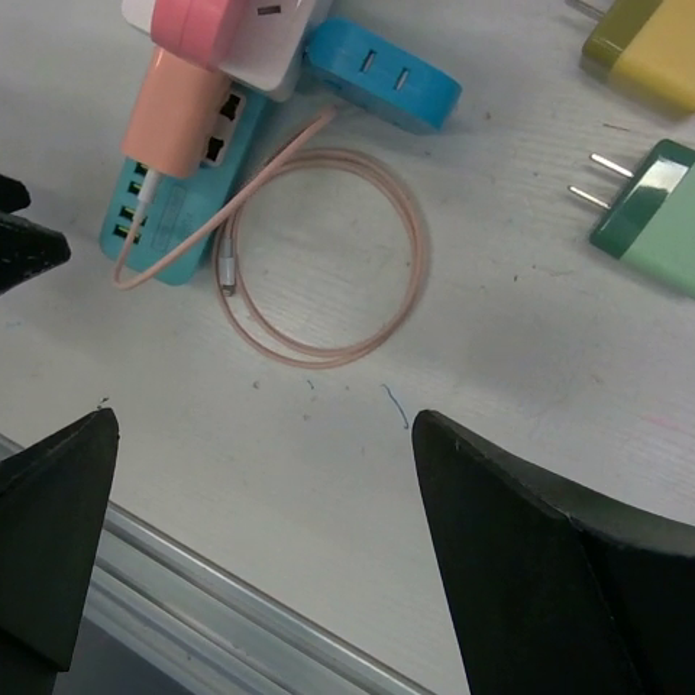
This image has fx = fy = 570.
Would pulling the yellow adapter at (655, 49) to the right bring it closer to the centre of the photo?
Answer: No
Turning the picture 90 degrees anticlockwise into portrait, which half would hold the pink adapter at (194, 29), the bottom or top?
Answer: Bottom
Would pulling the pink adapter at (194, 29) to the left bring it closer to the centre of the photo?
Answer: No
To shift a zoomed-in viewing window from the blue adapter at (371, 73) over to the yellow adapter at (655, 49), would the window move right or left?
Answer: Right
Looking through the camera, which side of the green plug at (660, 225) does the blue adapter at (371, 73) not sit on, left or right?
Answer: Right
